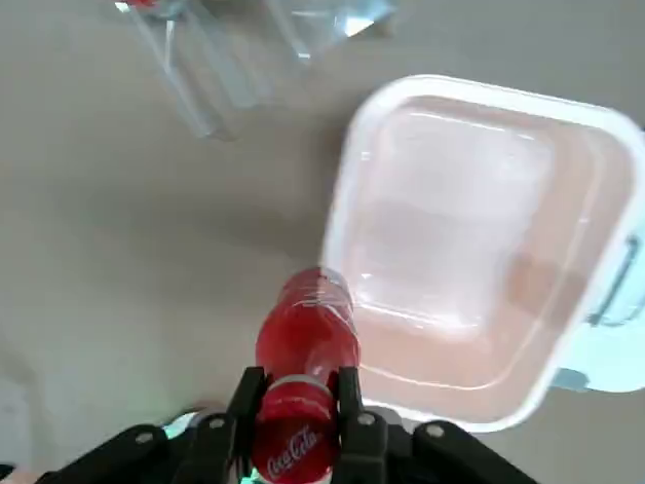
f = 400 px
Guess how far the spot at column 609, row 451 is from the lens.

56.8 cm

How much is the distance from the spot at column 405, row 412 to the spot at column 111, row 108?

49.5 cm

How far away from the viewer does the spot at column 111, row 108 sit?

48.3 cm

depth of the spot at column 39, row 369

67.0 cm

Which of the spot at column 148, row 404 and the spot at column 405, row 412 is the camera farther from?

the spot at column 148, row 404

For this image, is the camera closer to the spot at column 468, row 335 or not, when compared with the spot at column 69, row 456?

yes

